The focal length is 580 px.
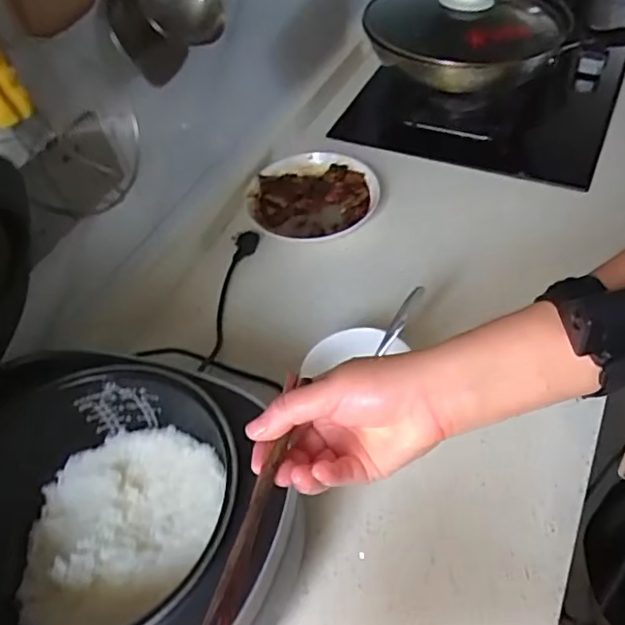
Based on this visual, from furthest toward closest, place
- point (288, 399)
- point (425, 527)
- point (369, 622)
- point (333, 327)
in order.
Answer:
point (333, 327) → point (425, 527) → point (369, 622) → point (288, 399)

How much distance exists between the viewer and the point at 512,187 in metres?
0.896

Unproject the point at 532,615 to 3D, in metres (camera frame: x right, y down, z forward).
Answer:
(0.206, 0.284, 0.518)

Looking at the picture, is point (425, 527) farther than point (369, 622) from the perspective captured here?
Yes

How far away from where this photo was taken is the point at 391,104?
1.015m

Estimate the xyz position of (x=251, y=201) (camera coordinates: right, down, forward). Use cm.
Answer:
(-8.8, -16.5, 88.9)

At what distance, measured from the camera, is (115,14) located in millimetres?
605

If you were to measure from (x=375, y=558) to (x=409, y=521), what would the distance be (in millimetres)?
52

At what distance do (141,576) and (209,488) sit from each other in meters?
0.090

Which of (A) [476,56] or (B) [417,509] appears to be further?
(A) [476,56]

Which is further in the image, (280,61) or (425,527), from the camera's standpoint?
(280,61)

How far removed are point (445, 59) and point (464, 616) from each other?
707 millimetres

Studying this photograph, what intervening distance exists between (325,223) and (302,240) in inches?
2.21

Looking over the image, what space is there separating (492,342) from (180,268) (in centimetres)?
51.9

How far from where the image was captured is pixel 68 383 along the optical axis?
53.9cm

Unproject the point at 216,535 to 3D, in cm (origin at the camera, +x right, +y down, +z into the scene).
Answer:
(-6.9, 16.3, 42.5)

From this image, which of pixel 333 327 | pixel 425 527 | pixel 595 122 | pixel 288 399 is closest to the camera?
pixel 288 399

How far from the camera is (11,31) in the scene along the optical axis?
527 millimetres

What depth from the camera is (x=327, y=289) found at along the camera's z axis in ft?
2.627

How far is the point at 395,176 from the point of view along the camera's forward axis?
0.922 metres

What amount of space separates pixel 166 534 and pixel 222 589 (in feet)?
0.796

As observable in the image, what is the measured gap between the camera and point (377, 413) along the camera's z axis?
362 millimetres

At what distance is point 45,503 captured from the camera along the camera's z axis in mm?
563
